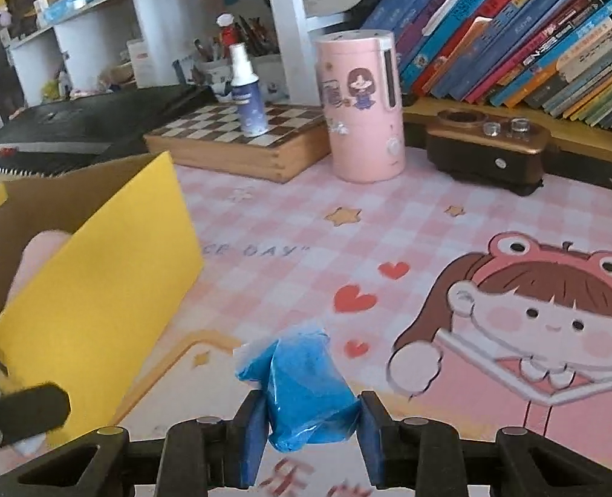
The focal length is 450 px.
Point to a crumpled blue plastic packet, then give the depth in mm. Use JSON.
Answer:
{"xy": [305, 395], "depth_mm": 128}

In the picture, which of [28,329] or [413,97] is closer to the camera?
[28,329]

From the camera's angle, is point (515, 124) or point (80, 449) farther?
point (515, 124)

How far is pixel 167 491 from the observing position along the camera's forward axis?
0.207 ft

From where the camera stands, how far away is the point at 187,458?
7.5 cm

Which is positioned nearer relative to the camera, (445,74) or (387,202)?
(387,202)

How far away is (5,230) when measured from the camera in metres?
0.421

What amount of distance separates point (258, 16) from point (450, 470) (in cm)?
100.8

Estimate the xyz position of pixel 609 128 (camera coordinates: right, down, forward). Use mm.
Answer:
(382, -163, 466)

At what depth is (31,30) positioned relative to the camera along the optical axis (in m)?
1.469

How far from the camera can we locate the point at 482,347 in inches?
11.16

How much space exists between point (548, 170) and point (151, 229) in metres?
0.421

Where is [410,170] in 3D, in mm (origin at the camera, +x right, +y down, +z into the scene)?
(119, -92, 508)

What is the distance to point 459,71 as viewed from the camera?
1.817 ft

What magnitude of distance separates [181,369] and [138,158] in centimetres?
17.5

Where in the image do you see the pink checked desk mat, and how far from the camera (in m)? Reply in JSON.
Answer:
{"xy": [302, 231], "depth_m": 0.436}

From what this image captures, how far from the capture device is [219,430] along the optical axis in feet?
0.305

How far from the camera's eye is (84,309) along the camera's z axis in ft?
0.852

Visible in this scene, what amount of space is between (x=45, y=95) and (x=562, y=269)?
1.484 m
